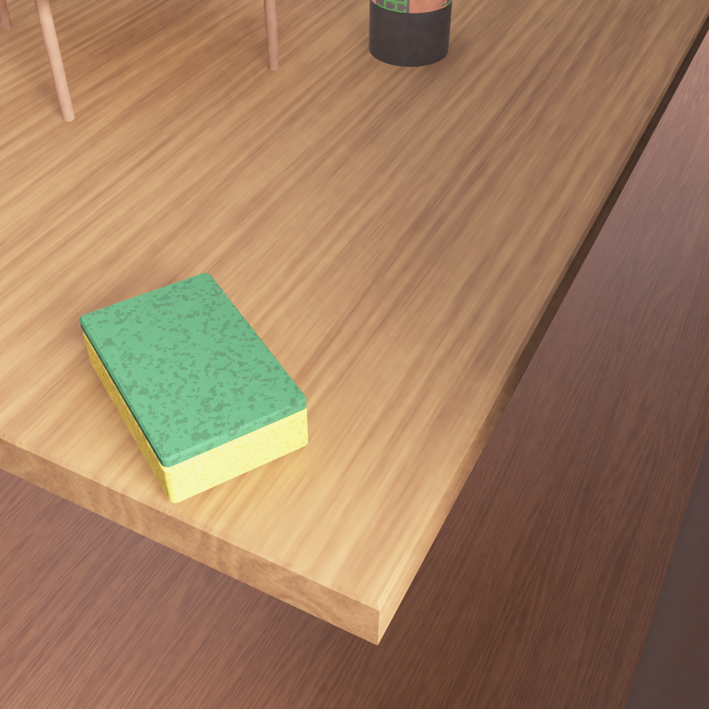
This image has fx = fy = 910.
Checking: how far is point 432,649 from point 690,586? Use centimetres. Roughly 45.6 centimeters.
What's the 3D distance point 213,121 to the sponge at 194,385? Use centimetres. Roughly 27.8 centimeters.
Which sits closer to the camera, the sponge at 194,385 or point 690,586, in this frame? The sponge at 194,385.
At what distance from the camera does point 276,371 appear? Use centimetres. Roughly 39.5 centimeters.
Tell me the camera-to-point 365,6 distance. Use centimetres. Roughly 74.4 centimeters.
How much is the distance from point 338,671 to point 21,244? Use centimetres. Roughly 84.8 centimeters.
